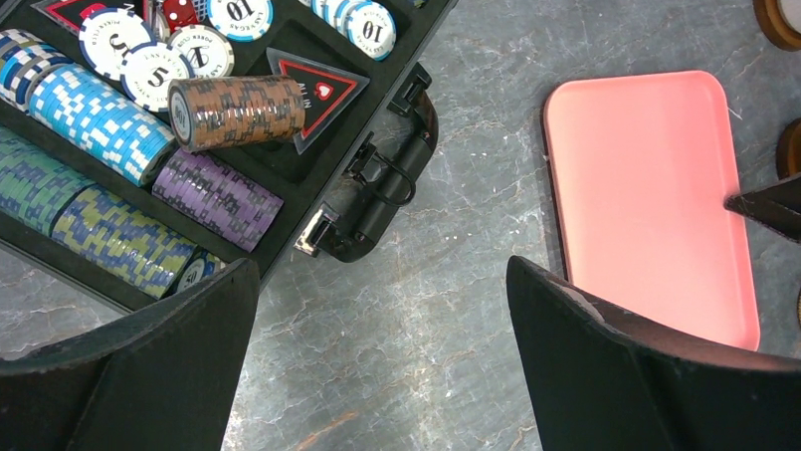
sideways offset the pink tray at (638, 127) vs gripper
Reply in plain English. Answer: Lining my fingers up with the pink tray takes a sideways move of 254 millimetres to the right.
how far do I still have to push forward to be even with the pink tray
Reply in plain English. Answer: Looking down the gripper's axis, the fingertips are behind the pink tray by 253 millimetres.
